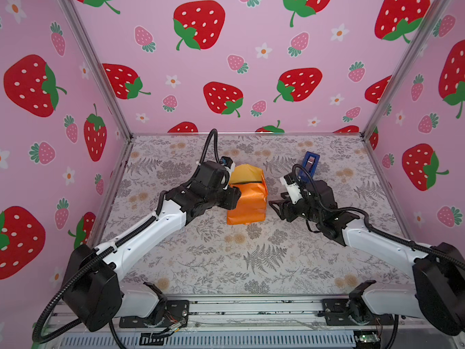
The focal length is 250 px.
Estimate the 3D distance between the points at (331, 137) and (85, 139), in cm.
108.2
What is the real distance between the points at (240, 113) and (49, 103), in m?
0.733
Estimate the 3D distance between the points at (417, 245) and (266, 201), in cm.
45.2
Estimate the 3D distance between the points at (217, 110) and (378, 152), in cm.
79.5
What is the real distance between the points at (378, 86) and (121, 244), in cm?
113.3
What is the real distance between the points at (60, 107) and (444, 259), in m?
1.054
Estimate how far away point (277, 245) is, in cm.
89.0
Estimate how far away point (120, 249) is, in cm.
44.6
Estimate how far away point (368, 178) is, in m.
1.085
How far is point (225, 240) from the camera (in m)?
0.904
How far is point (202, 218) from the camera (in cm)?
96.0
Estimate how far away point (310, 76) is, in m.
1.042
